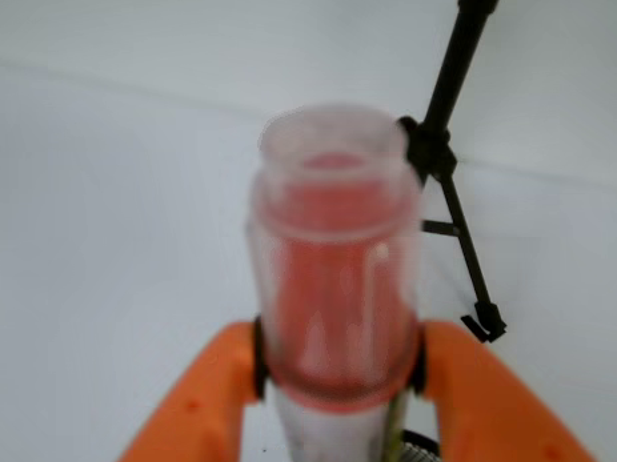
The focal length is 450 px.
Point (539, 132) sits 374 millimetres from the camera.
The distance from the camera to point (428, 268) comes out to 342 millimetres.
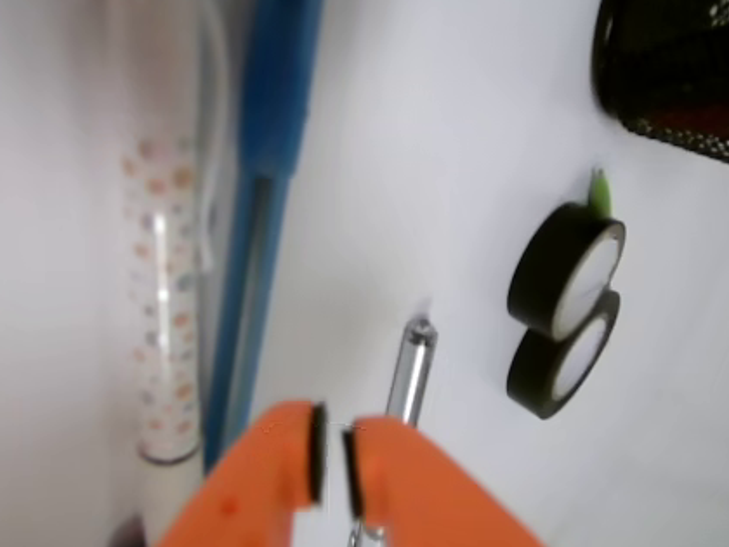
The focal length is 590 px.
Point (681, 270) sits 394 millimetres from the camera.
The distance from the camera to point (710, 209) comes out to 379 millimetres.
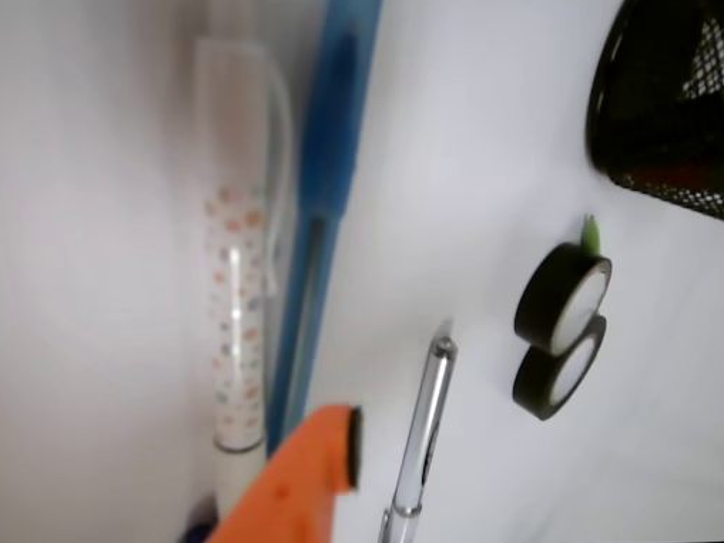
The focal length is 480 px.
Point (97, 86) sits 70 millimetres from the camera.
The distance from the camera to point (586, 101) comes out to 165 millimetres.
